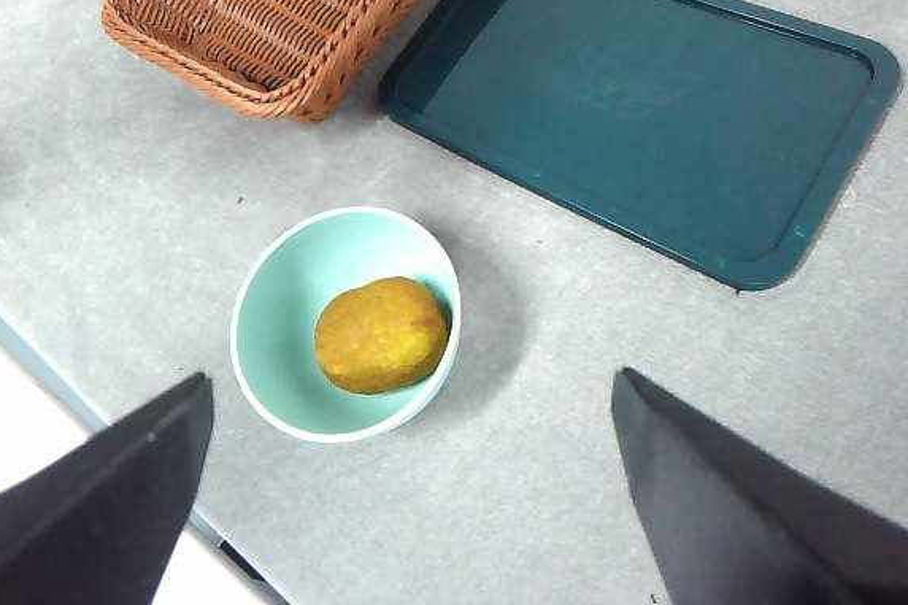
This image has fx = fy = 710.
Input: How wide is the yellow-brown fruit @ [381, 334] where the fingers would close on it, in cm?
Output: 6.8 cm
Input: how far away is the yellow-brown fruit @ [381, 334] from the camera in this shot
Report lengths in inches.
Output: 13.9 in
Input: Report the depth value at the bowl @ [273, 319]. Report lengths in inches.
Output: 15.1 in
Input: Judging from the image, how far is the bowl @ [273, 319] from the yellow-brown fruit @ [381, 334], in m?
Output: 0.066 m
